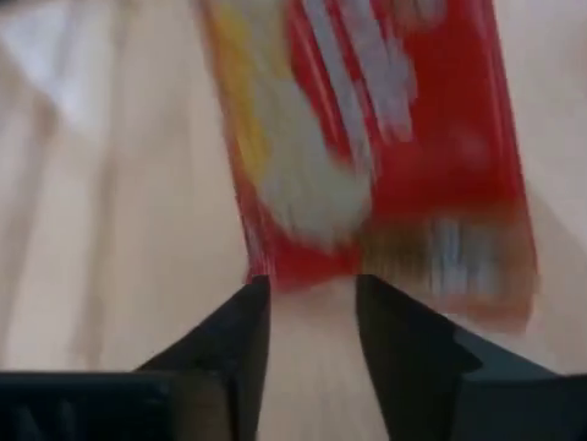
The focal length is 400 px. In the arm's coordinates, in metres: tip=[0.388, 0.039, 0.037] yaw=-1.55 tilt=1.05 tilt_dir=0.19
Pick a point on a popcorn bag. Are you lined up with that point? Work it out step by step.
Popcorn bag: at (391, 97)
Spot straight below the gripper: (336, 347)
Offset right in the image ≈ 0.030 m
Offset up in the image ≈ 0.035 m
Image right, in the arm's axes = (cos(yaw), sin(yaw)) = (cos(-1.55), sin(-1.55)) = (0.021, -1.000)
Image up, in the arm's axes = (-sin(yaw), cos(yaw)) = (1.000, 0.021)
Move = offset right · image right + offset up · image up = 0.030 · (0.021, -1.000) + 0.035 · (1.000, 0.021) = (0.036, -0.029) m
Goal = tip + move = (0.388, 0.039) + (0.036, -0.029) = (0.424, 0.010) m
Length of the move = √(0.036² + (-0.029)²) = 0.046 m
Lined up (within 0.02 m)? 0.046 ≥ 0.02, so no
